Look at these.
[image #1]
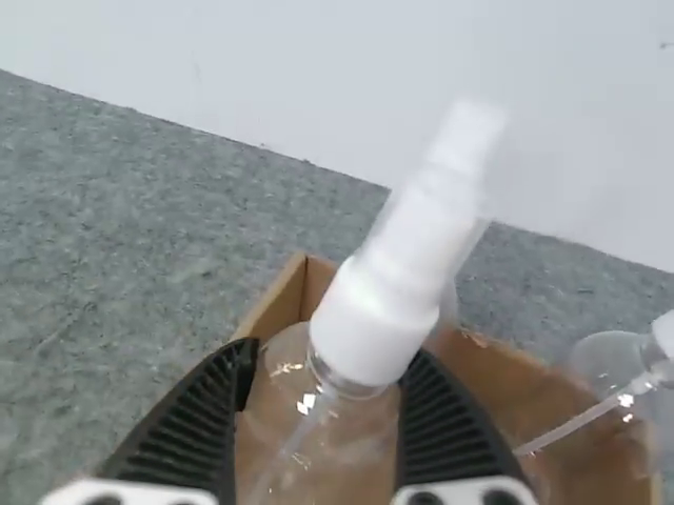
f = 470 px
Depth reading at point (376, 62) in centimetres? 34.9
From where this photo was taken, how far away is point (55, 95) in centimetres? 39.6
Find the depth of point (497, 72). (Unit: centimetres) 33.3
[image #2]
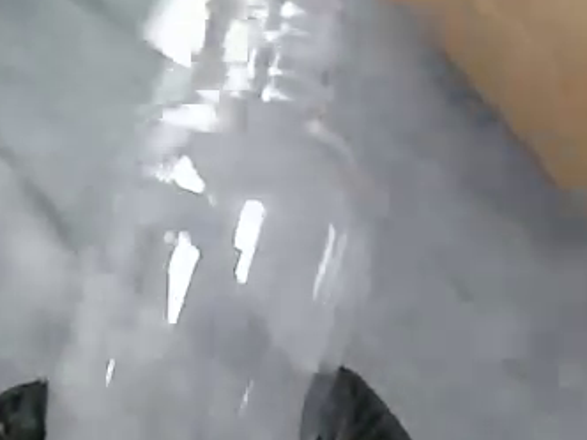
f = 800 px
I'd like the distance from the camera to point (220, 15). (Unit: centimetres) 22.7
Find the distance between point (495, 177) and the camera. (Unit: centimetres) 24.4
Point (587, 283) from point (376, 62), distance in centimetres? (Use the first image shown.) 25.0
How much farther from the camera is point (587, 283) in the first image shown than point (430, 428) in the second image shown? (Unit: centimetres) 14.8
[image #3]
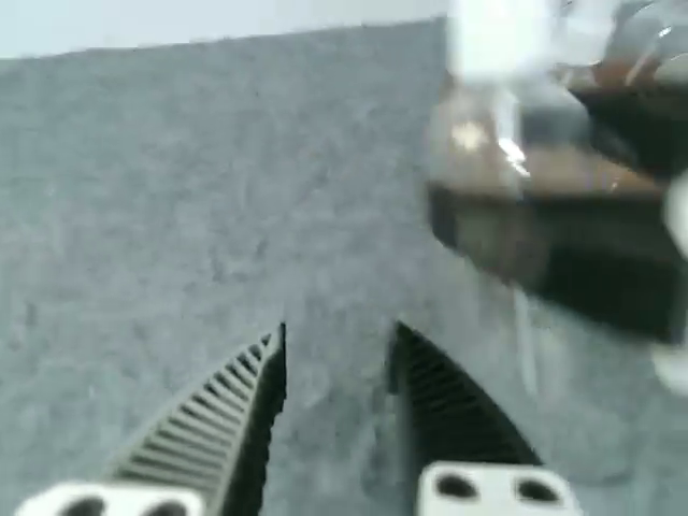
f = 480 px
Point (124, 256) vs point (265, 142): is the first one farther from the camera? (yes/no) no
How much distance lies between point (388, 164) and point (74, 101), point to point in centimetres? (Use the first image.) 26.8
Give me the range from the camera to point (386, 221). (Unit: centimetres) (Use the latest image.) 28.4
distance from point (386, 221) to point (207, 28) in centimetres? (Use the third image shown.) 30.9
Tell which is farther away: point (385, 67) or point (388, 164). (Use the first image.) point (388, 164)
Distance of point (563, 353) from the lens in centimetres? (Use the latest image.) 24.2
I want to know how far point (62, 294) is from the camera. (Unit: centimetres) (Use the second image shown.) 23.1
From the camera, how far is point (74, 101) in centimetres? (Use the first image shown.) 39.5
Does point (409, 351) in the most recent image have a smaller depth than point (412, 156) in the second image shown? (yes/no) yes
